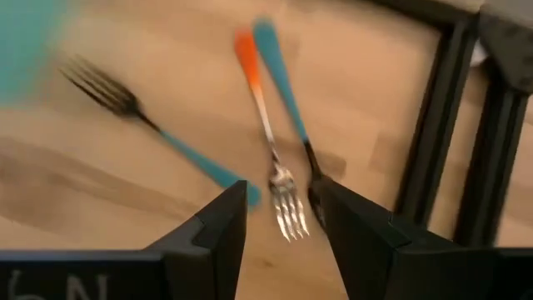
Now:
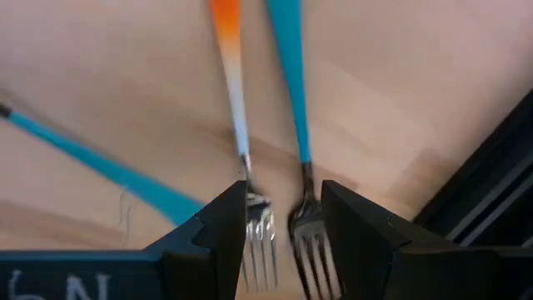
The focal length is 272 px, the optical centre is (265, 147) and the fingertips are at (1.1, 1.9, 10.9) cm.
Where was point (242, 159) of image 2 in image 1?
[271, 149]
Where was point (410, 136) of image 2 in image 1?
[367, 125]
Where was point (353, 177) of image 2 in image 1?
[341, 156]
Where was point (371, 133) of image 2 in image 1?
[343, 126]
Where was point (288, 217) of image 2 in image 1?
[307, 190]
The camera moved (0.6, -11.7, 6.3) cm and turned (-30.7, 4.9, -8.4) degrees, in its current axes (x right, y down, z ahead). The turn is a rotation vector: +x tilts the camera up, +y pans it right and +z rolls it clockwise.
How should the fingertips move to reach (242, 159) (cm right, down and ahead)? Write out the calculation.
Match in image 1: (271, 149)
Lens distortion: small
Corrected for the turn = (271, 149) rotated by (30.7, -4.9, 8.4) degrees = (258, -12)
Disparity in y = -12 - 159 = -171 px
Pixels from centre = -12 - 147 = -159 px
Depth = (focal length · move down - pixels from centre · move ahead) / disparity = (272 · (-11.7) - (-159) · 6.3) / (-171) = (-3182.4 - (-1001.7)) / (-171) = -2180.7 / (-171) = 12.8 cm
Right of the camera = (x - centre x) · depth / focal length = (242 - 265) · 12.8 / 272 = -1.1 cm
Down from the camera = (y - centre y) · depth / focal length = (159 - 147) · 12.8 / 272 = 0.6 cm
Offset = (right, down, depth) - fingertips = (-1.1, 0.6, 12.8) - (1.1, 1.9, 10.9) = (-2.2, -1.3, 1.9) cm
Between the fingers? no
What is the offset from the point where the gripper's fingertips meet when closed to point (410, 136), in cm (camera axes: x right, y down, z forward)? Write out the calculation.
Match in image 1: (367, 125)
Lens distortion: small
Corrected for the turn = (367, 125) rotated by (30.7, -4.9, 8.4) degrees = (372, -23)
Disparity in y = -23 - 136 = -159 px
Pixels from centre = -23 - 147 = -170 px
Depth = (focal length · move down - pixels from centre · move ahead) / disparity = (272 · (-11.7) - (-170) · 6.3) / (-159) = (-3182.4 - (-1071)) / (-159) = -2111.4 / (-159) = 13.3 cm
Right of the camera = (x - centre x) · depth / focal length = (410 - 265) · 13.3 / 272 = 7.1 cm
Down from the camera = (y - centre y) · depth / focal length = (136 - 147) · 13.3 / 272 = -0.5 cm
Offset = (right, down, depth) - fingertips = (7.1, -0.5, 13.3) - (1.1, 1.9, 10.9) = (6.0, -2.4, 2.4) cm
Between the fingers? no
